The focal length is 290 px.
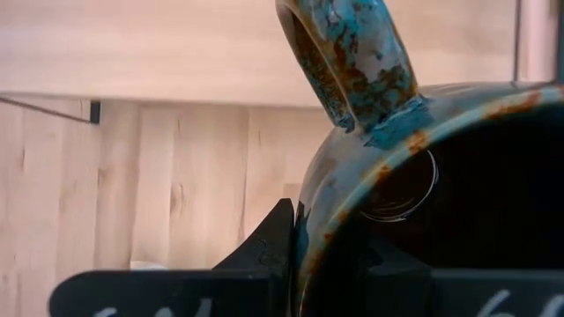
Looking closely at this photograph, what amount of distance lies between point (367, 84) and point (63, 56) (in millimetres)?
232

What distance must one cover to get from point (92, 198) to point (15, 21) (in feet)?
0.69

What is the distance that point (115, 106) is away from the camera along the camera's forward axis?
0.35 metres

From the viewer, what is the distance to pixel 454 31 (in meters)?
0.21

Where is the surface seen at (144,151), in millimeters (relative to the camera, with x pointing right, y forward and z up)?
(-166, 351, 12)

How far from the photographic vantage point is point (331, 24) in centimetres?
6.1

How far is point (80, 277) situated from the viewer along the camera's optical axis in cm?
3.5

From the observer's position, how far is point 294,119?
356 mm

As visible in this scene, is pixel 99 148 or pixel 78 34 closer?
pixel 78 34

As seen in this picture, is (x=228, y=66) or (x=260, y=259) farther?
(x=228, y=66)

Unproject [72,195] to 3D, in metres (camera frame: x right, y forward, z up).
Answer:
(-0.254, 0.348, -0.042)

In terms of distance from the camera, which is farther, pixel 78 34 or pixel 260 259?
pixel 78 34

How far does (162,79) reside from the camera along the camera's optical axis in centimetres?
20.6

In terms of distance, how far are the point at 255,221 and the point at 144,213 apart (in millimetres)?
136

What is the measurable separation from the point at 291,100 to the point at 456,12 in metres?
0.14

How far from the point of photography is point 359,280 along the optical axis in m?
0.06

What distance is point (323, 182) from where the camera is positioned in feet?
0.26
